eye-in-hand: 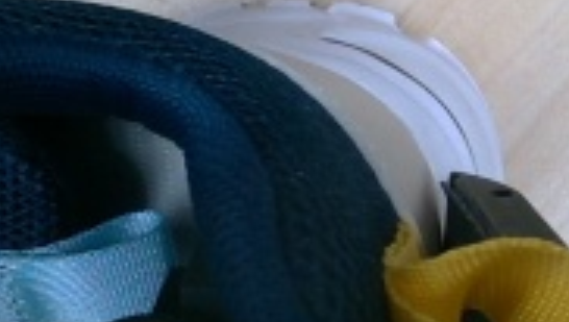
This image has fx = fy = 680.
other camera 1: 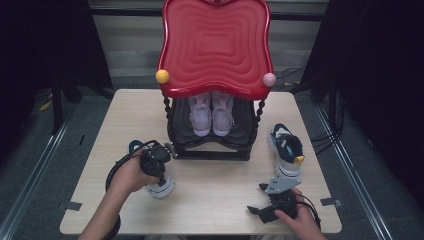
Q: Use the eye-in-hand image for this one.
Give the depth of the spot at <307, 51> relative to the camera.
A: 5.3 inches
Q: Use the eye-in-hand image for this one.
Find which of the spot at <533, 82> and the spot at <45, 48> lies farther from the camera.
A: the spot at <533, 82>
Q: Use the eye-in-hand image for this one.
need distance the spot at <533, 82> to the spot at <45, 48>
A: 4.5 inches
